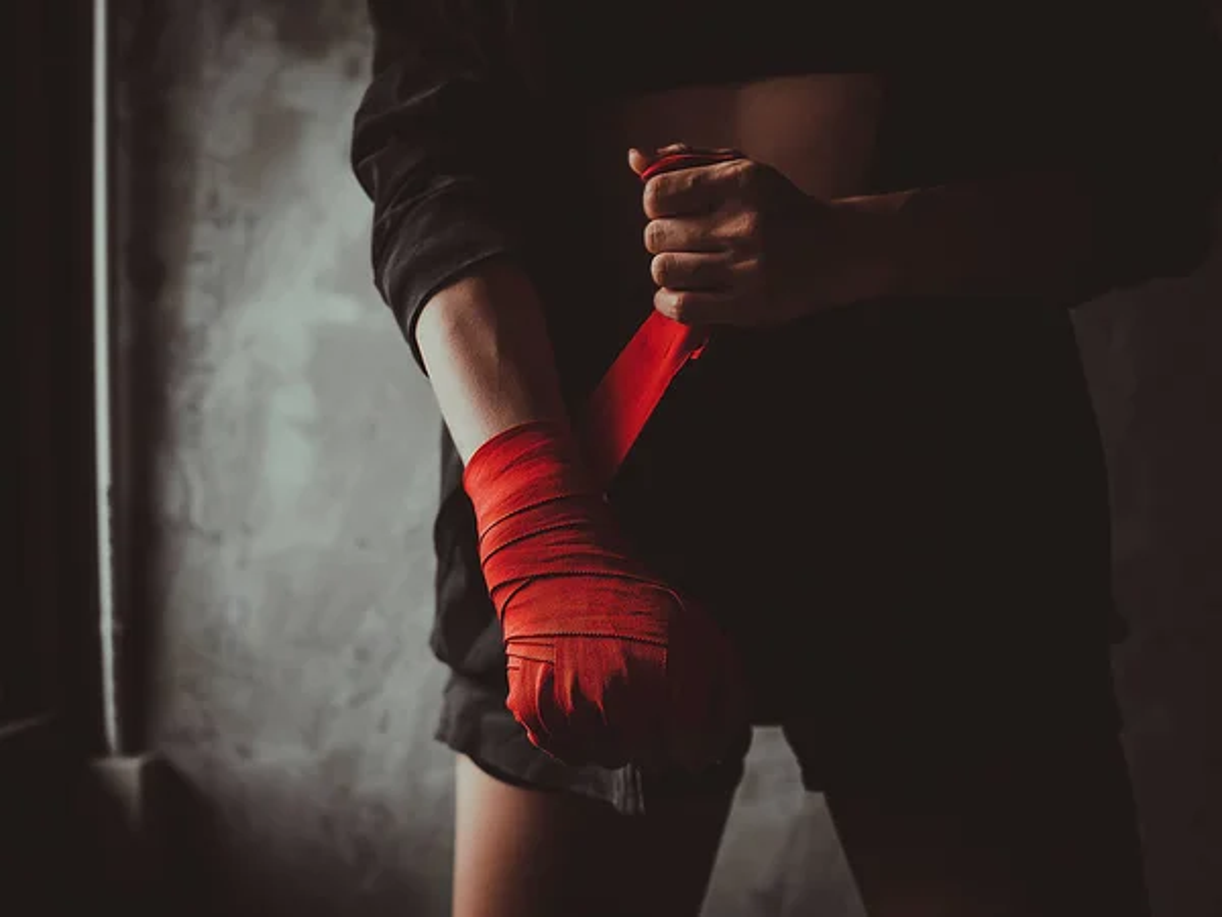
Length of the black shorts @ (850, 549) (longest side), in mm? 417
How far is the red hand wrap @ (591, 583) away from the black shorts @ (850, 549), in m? 0.190
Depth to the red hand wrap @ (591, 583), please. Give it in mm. 811
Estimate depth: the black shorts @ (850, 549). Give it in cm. 91.5
